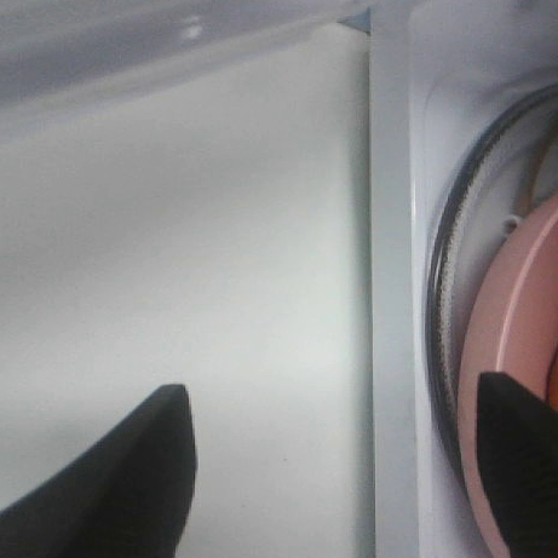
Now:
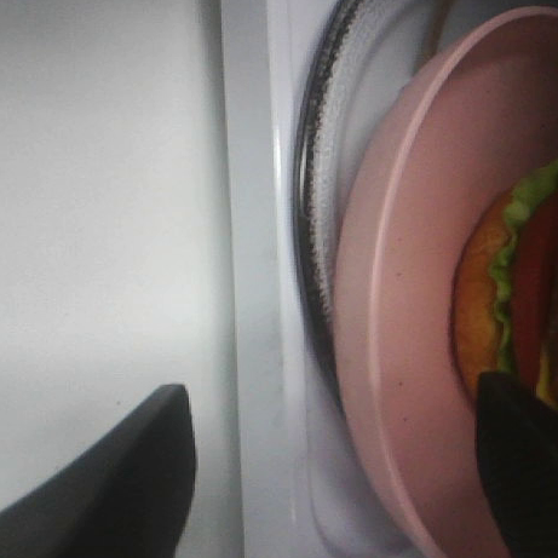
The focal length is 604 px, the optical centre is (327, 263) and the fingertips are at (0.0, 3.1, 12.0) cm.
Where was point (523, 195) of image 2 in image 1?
out of view
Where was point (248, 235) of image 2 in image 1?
[389, 338]
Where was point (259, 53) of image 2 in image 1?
[402, 208]
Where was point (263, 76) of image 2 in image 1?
[405, 225]
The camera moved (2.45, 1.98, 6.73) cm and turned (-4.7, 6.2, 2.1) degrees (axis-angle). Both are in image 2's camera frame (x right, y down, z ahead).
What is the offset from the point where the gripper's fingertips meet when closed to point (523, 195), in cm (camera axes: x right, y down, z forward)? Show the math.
In image 1: out of view, so can't triangulate
Estimated depth ≈ 21.2 cm
Right of the camera = (x - centre x) · depth / focal length = (523 - 327) · 21.2 / 604 = 6.9 cm
Down from the camera = (y - centre y) · depth / focal length = (195 - 263) · 21.2 / 604 = -2.4 cm
Offset = (right, down, depth) - fingertips = (6.9, -2.4, 21.2) - (0.0, 3.1, 12.0) = (6.9, -5.5, 9.2) cm
Between the fingers? no
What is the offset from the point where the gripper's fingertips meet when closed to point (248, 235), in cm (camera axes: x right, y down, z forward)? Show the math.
In image 1: (389, 338)
Lens distortion: small
With the camera's turn undone = (389, 338) rotated by (4.7, -6.2, -2.1) degrees = (325, 287)
Disparity in x = 325 - 248 = 77 px
Pixels from centre = 325 - 327 = -2 px
Depth = (focal length · move right - pixels from centre · move ahead) / disparity = (604 · 2.45 - (-2) · 6.73) / 77 = (1479.8 - (-13.46)) / 77 = 1493.26 / 77 = 19.4 cm
Right of the camera = (x - centre x) · depth / focal length = (248 - 327) · 19.4 / 604 = -2.5 cm
Down from the camera = (y - centre y) · depth / focal length = (235 - 263) · 19.4 / 604 = -0.9 cm
Offset = (right, down, depth) - fingertips = (-2.5, -0.9, 19.4) - (0.0, 3.1, 12.0) = (-2.5, -4.0, 7.4) cm
Between the fingers? no
